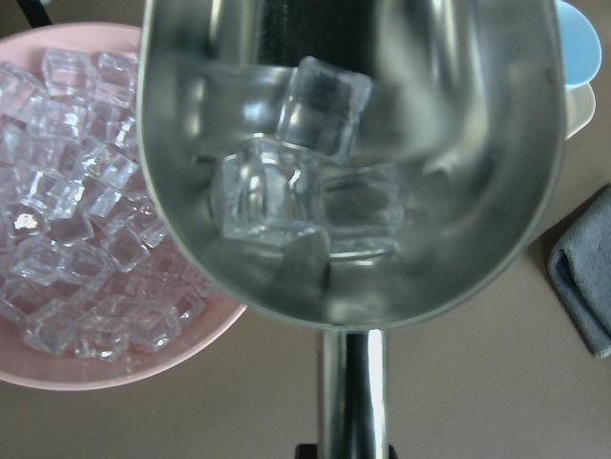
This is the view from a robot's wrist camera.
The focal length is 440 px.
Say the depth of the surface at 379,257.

13.0 centimetres

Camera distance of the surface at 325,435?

10.2 centimetres

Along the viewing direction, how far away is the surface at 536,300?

37.8 centimetres

